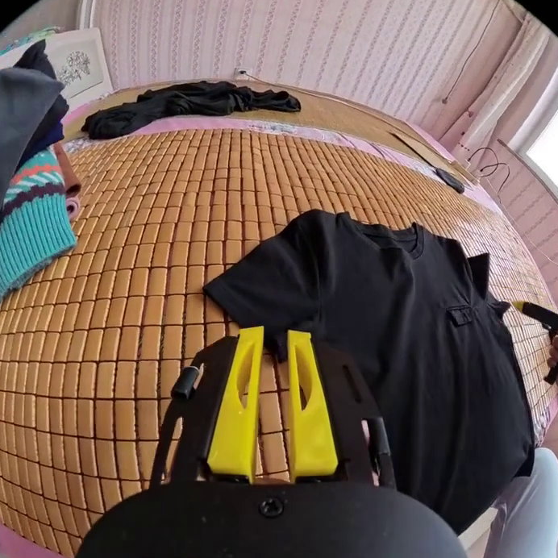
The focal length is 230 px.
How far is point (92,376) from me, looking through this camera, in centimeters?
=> Looks like 19.0 cm.
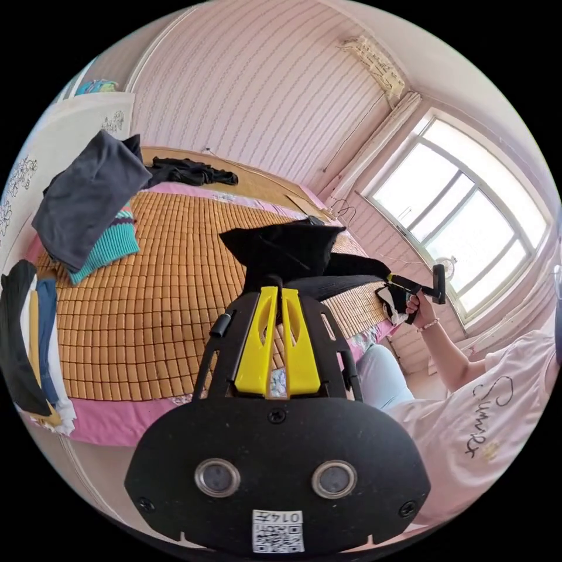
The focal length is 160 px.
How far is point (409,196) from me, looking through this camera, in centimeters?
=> Looks like 178.7 cm.
